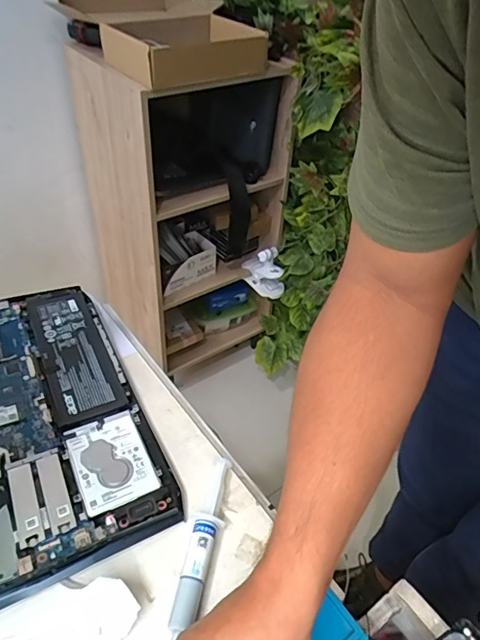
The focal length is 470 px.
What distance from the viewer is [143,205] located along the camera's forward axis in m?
1.039

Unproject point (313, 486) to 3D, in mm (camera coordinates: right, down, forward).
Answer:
(51, 116, 329)

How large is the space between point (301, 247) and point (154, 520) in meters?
0.921

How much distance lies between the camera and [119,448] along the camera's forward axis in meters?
0.475

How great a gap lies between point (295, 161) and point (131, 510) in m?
0.968

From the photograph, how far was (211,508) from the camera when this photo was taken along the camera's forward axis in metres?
0.447

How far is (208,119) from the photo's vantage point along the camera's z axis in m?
1.172

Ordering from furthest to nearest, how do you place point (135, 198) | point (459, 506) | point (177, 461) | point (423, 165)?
point (135, 198) → point (459, 506) → point (177, 461) → point (423, 165)

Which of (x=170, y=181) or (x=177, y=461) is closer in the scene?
(x=177, y=461)

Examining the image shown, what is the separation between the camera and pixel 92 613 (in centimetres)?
38.5

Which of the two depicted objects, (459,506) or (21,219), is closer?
(459,506)

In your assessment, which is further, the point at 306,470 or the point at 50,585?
the point at 50,585

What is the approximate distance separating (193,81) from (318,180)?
397 mm

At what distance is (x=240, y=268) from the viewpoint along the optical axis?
1360 millimetres

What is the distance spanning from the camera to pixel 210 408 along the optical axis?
1.567 m

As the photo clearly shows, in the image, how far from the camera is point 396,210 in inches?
11.61

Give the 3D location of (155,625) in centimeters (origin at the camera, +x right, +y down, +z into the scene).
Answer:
(-6.9, 25.1, 38.7)

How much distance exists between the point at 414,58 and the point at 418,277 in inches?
5.78

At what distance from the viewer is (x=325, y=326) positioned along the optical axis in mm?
365

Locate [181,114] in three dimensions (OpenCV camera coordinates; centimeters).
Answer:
(-13.5, -47.6, 109.3)

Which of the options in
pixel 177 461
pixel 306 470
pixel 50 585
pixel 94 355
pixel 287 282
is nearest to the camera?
pixel 306 470

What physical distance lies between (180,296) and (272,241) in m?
0.301

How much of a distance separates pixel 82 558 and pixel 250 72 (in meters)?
0.918
